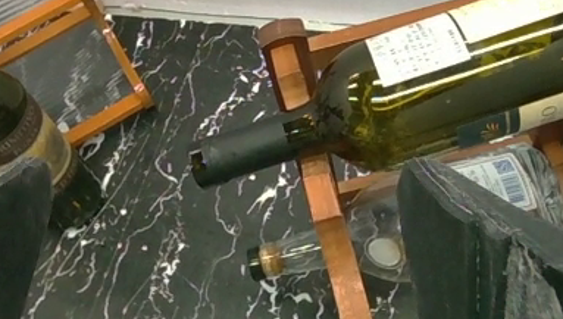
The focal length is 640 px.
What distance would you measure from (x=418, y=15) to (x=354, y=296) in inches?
6.97

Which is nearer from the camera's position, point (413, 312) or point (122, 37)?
point (413, 312)

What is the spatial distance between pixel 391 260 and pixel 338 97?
27.2 centimetres

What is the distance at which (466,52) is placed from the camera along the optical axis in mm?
316

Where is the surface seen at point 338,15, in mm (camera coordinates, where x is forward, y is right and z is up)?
(734, 66, 168)

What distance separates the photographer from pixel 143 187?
0.663 m

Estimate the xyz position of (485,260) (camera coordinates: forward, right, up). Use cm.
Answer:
(10.1, 3.1, -1.5)

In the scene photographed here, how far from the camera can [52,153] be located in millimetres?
553

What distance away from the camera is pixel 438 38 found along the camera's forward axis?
1.057 ft

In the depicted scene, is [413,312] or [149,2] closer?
[413,312]

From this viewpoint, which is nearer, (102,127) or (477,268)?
(477,268)

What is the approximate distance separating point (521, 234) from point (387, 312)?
0.480 meters

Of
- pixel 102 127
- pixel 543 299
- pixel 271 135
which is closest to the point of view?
pixel 543 299

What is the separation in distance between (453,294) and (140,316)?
1.701ft

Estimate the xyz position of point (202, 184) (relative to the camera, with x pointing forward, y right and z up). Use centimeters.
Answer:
(36.6, -4.6, -1.4)

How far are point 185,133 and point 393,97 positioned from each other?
15.72 inches

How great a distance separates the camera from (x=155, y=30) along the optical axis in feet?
2.526

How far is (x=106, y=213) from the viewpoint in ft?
2.145

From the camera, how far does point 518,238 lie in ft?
0.315

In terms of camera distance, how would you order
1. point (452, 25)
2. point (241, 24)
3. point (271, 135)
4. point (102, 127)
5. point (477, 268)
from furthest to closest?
point (241, 24) > point (102, 127) > point (271, 135) > point (452, 25) > point (477, 268)

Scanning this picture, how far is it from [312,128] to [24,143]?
0.284 meters

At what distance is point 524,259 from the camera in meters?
0.089

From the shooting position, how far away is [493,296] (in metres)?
0.099
